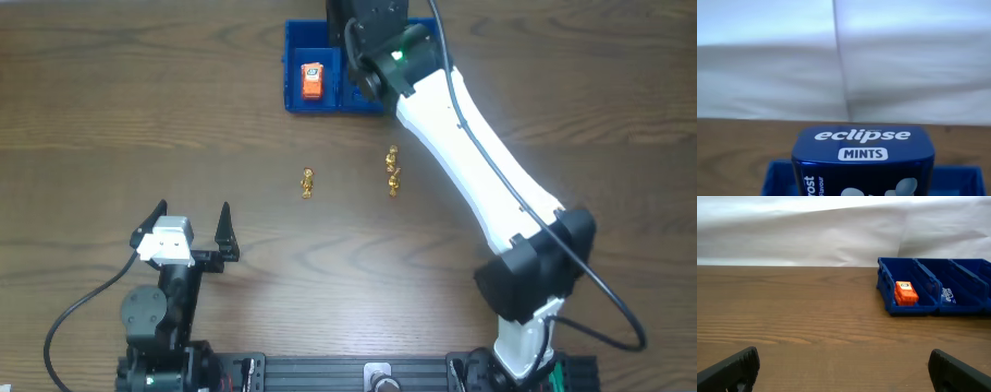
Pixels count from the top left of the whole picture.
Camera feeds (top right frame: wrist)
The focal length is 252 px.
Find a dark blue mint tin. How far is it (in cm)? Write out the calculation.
Position in the image: (864, 189)
Opposite edges: (799, 194), (927, 194)
Apparent size = 927 − 799 = 128 px
Physical size ≈ 3.4 cm
Distance from the camera = focal length × physical size ÷ apparent size = 252 × 3.4 ÷ 128 = 6.7 cm
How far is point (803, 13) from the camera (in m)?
0.285
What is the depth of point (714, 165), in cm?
44.1
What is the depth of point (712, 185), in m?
0.422
